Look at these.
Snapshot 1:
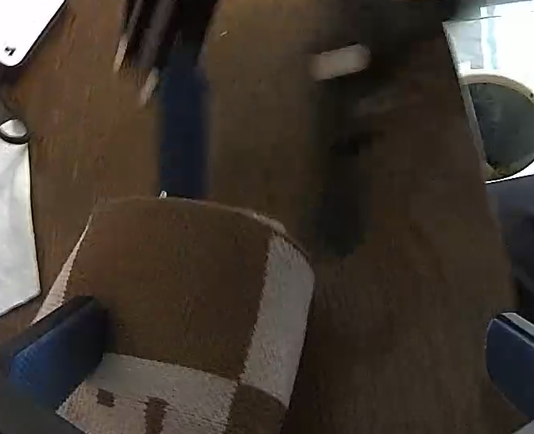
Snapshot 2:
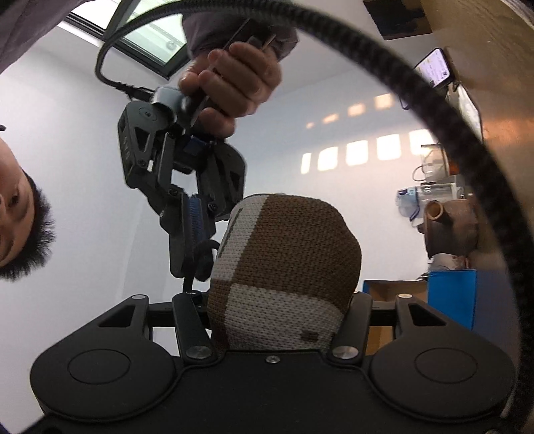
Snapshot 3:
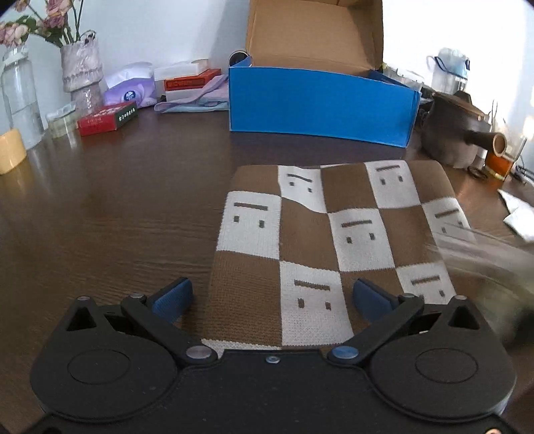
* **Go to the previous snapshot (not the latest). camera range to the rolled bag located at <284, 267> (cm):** 8.0
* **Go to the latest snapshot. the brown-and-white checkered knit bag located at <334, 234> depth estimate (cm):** 18.2
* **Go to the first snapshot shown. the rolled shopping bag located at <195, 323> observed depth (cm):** 13.4
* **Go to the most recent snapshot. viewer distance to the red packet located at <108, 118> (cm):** 39.2
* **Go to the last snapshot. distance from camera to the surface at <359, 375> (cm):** 4.8
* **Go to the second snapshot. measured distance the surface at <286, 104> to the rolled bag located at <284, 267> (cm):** 158.7
